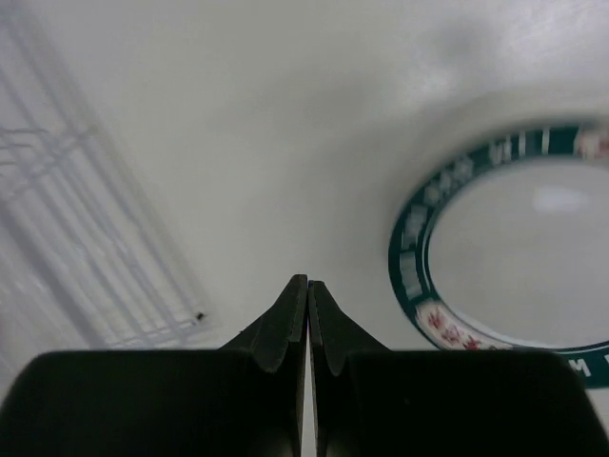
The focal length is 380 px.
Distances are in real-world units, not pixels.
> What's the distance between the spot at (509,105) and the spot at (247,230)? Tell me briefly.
Around 19.7 cm, point to point.
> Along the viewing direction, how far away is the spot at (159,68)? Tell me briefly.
26.8 cm.
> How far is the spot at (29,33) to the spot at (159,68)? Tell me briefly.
12.6 cm
